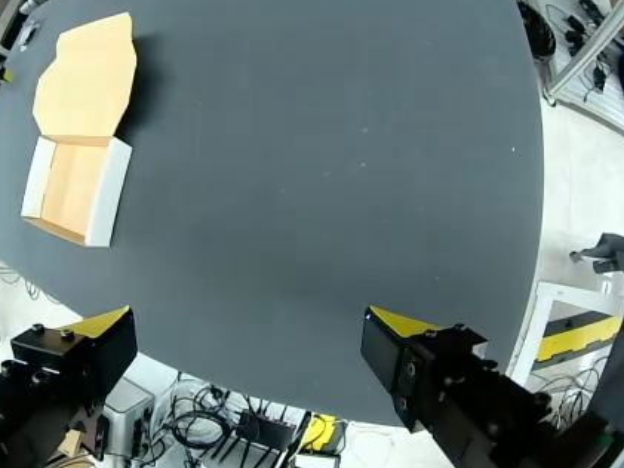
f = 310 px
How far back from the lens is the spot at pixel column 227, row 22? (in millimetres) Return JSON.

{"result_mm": 340}

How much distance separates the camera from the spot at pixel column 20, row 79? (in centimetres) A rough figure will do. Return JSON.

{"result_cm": 43}

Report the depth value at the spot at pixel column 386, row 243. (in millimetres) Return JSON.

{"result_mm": 303}

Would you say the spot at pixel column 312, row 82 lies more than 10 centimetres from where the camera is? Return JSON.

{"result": true}

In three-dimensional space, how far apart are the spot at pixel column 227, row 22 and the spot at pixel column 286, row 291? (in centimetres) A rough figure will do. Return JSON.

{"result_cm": 35}

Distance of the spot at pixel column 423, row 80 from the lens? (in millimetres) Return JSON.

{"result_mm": 301}

